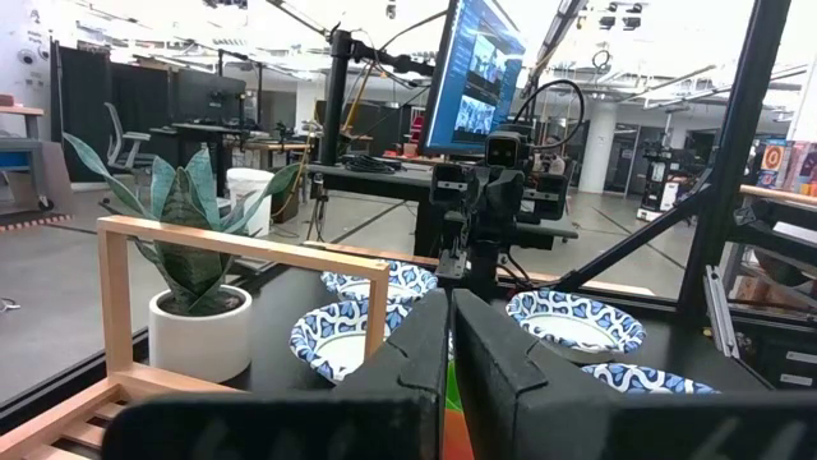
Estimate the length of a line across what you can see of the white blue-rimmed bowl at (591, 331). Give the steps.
Actual size ≈ 17.3 cm
Edge pixels: (506, 305), (636, 348)
Apparent size = √((636 - 506)² + (348 - 305)²) = 137 px
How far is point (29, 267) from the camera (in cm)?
293.6
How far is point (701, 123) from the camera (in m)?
4.688
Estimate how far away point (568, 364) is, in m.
0.066
